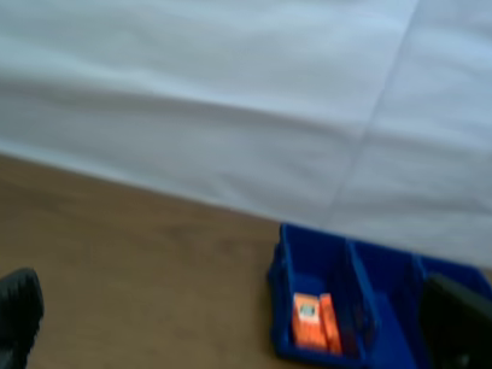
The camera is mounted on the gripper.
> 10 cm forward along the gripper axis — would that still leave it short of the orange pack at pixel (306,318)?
Yes
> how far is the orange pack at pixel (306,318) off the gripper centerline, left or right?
Right: 8.3 cm
